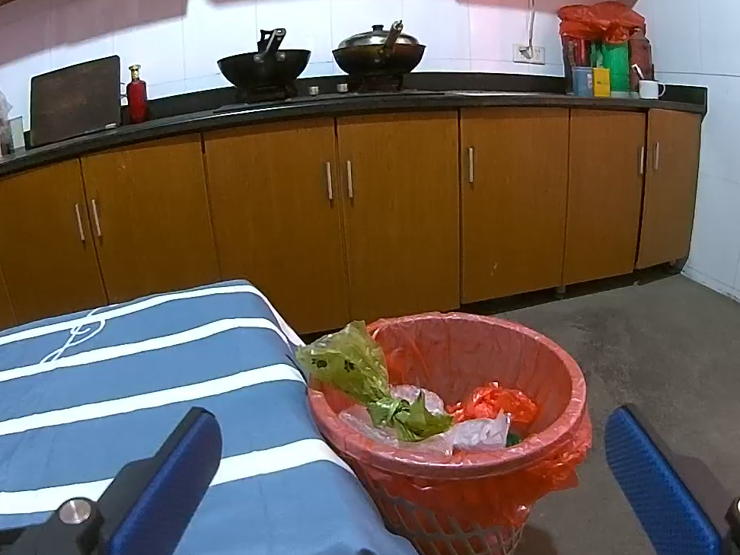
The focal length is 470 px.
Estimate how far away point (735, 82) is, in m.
1.43
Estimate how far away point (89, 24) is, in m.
1.30
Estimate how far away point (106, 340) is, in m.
0.54
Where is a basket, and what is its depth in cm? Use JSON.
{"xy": [461, 512], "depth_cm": 35.9}
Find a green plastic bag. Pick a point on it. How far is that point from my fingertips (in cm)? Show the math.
Where the fingertips would meet: at (418, 411), depth: about 12.9 cm
Green plastic bag: at (347, 358), depth: about 43.3 cm
Forward = object depth - fingertip depth = 43.3 - 12.9 = 30.4 cm
Right of the fingertips: about -6.4 cm
Down from the fingertips: about 3.5 cm
Straight-line distance = sqrt(forward^2 + right^2 + down^2) = sqrt(30.4^2 + (-6.4)^2 + 3.5^2) = 31.3 cm
